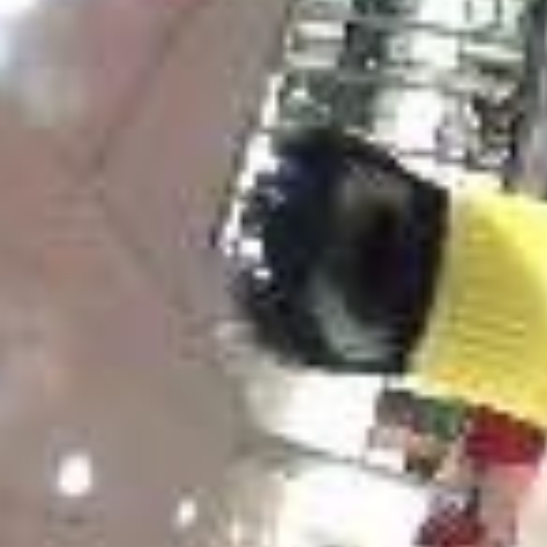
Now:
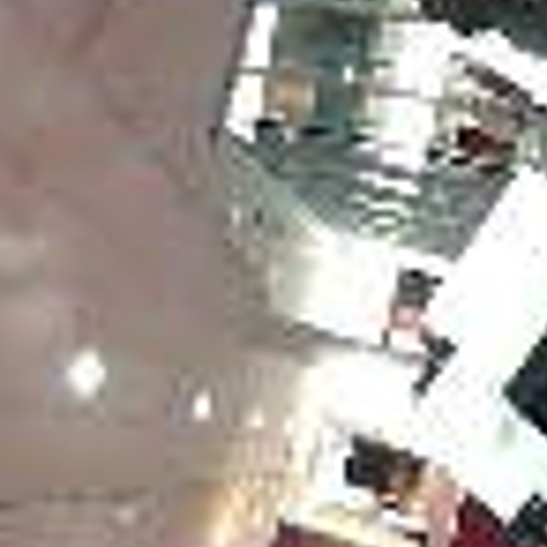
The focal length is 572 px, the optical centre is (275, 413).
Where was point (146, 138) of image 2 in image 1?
[145, 259]
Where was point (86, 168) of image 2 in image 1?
[89, 282]
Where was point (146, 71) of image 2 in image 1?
[149, 194]
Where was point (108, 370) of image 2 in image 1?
[97, 477]
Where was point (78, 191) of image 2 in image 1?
[81, 302]
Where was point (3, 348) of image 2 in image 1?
[1, 444]
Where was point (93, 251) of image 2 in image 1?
[90, 360]
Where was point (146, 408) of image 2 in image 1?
[131, 516]
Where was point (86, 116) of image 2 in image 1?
[92, 233]
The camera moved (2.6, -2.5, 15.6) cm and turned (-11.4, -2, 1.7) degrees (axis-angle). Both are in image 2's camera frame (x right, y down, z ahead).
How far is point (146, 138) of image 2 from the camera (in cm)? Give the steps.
In image 1: (145, 259)
Lens distortion: too large to triangulate
Estimated depth ≈ 349.7 cm
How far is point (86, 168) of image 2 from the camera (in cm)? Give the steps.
In image 1: (89, 282)
Lens distortion: too large to triangulate
Estimated depth ≈ 310.8 cm
